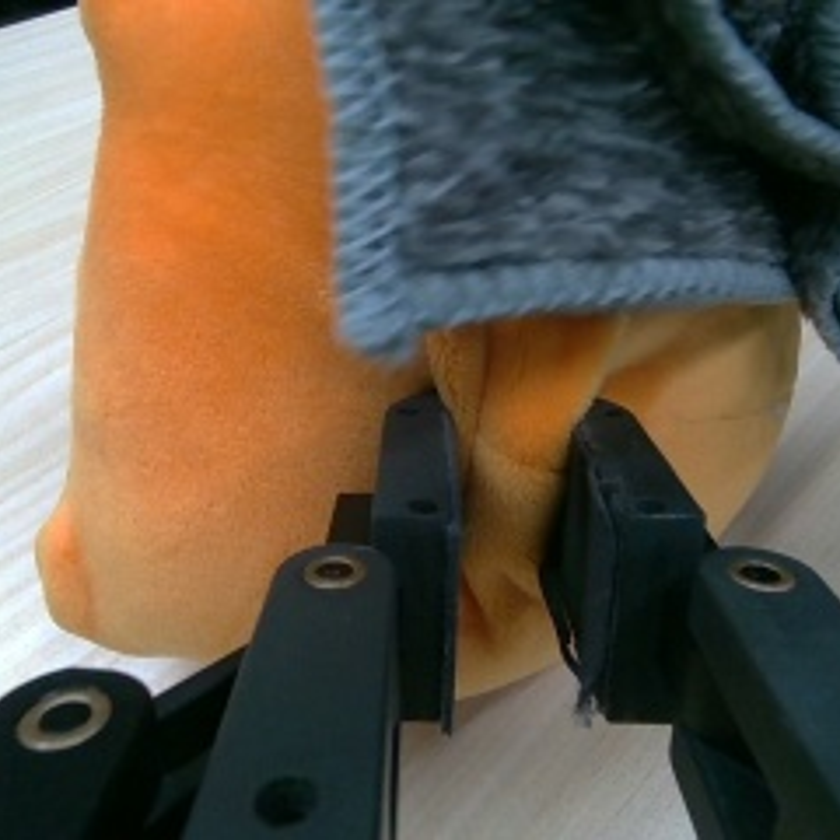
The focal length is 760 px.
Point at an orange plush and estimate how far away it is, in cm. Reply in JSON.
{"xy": [229, 404], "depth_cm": 10.5}
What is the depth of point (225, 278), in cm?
10.9
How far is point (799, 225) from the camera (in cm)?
10.9
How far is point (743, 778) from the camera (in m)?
0.067
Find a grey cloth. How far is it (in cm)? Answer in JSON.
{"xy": [631, 152], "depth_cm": 10.0}
